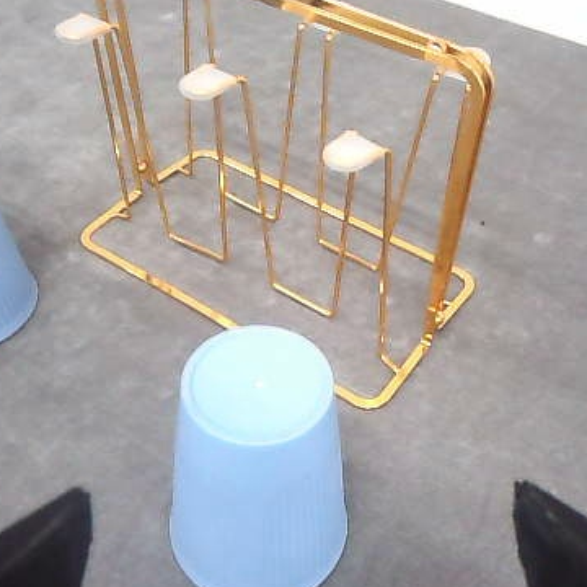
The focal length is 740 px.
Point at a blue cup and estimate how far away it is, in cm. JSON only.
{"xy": [258, 519], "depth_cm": 28.1}
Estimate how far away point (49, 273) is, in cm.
45.8
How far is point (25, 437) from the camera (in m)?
0.378
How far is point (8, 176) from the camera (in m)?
0.522
